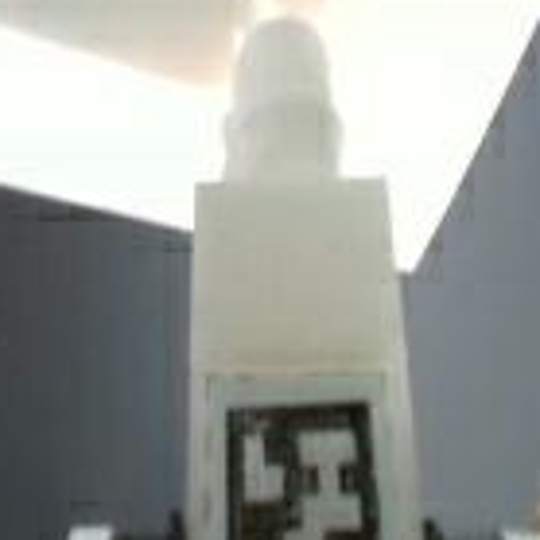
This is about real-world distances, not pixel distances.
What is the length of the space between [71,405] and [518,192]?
0.175 meters

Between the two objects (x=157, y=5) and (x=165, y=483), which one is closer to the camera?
(x=157, y=5)

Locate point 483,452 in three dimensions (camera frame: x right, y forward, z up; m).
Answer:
(0.099, 0.288, -0.048)

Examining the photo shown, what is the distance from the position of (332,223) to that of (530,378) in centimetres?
20.4

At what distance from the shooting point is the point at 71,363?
23.5 centimetres

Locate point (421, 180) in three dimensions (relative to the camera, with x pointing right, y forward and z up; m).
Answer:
(0.038, 0.154, 0.013)

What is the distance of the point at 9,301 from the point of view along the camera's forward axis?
214 mm

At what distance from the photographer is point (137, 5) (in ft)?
0.452

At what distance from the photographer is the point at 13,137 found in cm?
13.8

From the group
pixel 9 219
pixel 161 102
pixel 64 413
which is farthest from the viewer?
pixel 64 413

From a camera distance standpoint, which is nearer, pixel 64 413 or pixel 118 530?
pixel 64 413

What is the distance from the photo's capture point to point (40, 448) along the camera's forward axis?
0.867ft

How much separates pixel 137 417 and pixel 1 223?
0.081 metres

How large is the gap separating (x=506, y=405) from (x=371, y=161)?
0.150 meters

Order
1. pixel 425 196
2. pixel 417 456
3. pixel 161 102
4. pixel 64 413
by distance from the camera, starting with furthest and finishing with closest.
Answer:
pixel 417 456, pixel 64 413, pixel 425 196, pixel 161 102

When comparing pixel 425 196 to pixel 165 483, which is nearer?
pixel 425 196

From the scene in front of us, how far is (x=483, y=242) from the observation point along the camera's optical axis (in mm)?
213

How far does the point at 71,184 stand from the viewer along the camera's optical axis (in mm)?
146

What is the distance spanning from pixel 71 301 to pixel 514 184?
152 mm

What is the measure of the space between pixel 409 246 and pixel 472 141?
0.085ft

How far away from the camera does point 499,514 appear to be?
32.2cm

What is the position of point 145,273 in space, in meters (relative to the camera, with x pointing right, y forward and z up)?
(-0.043, 0.212, -0.001)

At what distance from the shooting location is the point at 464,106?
0.466 ft
